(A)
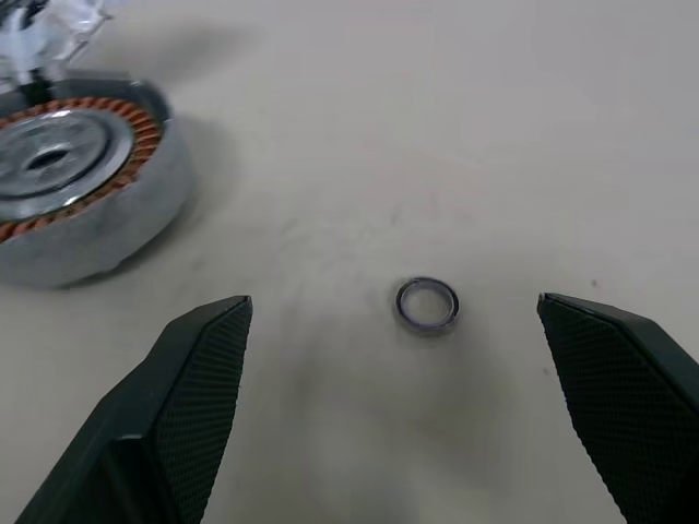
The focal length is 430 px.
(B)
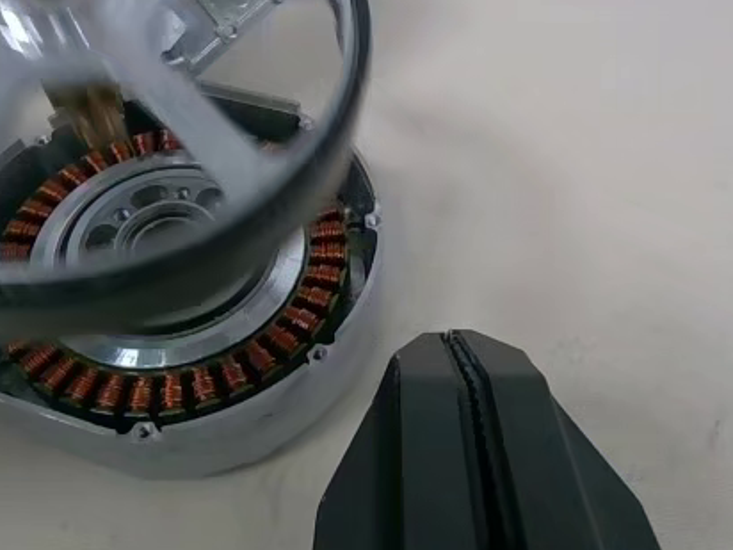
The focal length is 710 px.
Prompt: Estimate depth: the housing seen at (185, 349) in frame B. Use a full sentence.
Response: The housing seen at (185, 349) in frame B has a depth from the camera of 0.141 meters.

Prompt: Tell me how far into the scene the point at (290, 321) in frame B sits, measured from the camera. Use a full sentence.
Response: The point at (290, 321) in frame B sits 0.146 meters from the camera.

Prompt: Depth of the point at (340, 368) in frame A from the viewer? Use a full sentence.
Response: Looking through the camera, the point at (340, 368) in frame A is about 0.125 meters away.

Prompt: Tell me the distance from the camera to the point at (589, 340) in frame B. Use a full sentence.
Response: The point at (589, 340) in frame B sits 0.167 meters from the camera.

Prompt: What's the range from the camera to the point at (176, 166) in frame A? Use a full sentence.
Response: In camera coordinates, the point at (176, 166) in frame A has a depth of 0.156 meters.

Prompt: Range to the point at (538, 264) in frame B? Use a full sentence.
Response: The depth of the point at (538, 264) in frame B is 0.178 meters.

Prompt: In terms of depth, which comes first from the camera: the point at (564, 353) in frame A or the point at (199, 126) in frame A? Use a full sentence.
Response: Checking the point at (564, 353) in frame A against the point at (199, 126) in frame A, the one with less depth is the point at (564, 353) in frame A.

